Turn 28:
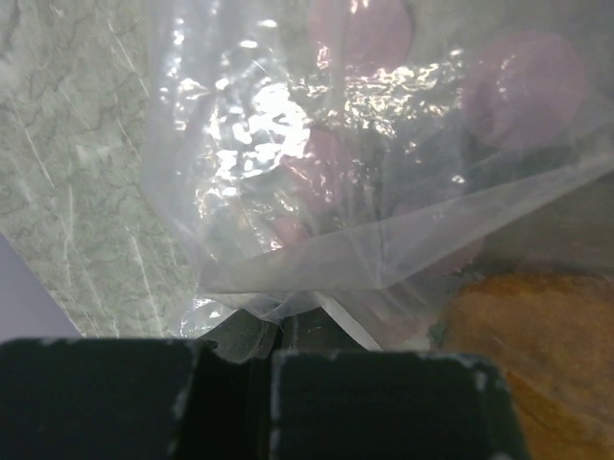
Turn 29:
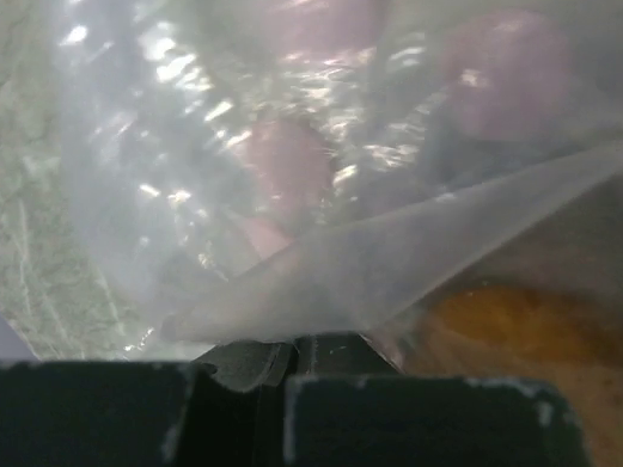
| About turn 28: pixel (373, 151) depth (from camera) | 113 millimeters |
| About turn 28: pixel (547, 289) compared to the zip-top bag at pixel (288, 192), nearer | pixel (547, 289) |
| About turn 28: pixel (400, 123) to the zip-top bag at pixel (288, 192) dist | 46 millimeters |
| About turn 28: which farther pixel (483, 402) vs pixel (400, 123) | pixel (400, 123) |
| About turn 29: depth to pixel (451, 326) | 123 millimeters |
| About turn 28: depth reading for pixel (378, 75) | 102 millimeters |
